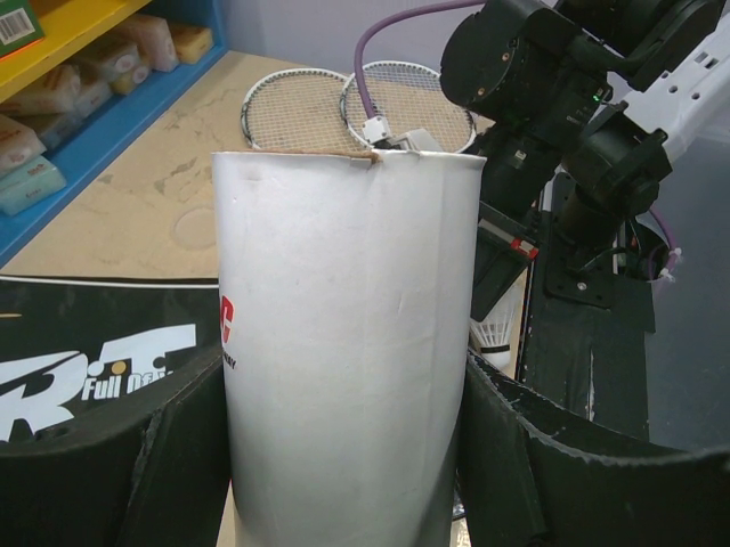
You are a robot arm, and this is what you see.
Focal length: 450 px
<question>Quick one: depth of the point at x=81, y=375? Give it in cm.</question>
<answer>38.0 centimeters</answer>
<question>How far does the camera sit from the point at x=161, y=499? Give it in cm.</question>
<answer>8.2 centimeters</answer>
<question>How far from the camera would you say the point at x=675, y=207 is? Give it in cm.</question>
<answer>55.0 centimeters</answer>
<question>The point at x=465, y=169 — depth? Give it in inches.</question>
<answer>3.5 inches</answer>
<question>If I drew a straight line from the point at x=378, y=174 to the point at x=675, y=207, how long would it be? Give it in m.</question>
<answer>0.609 meters</answer>
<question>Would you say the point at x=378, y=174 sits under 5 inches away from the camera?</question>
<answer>yes</answer>
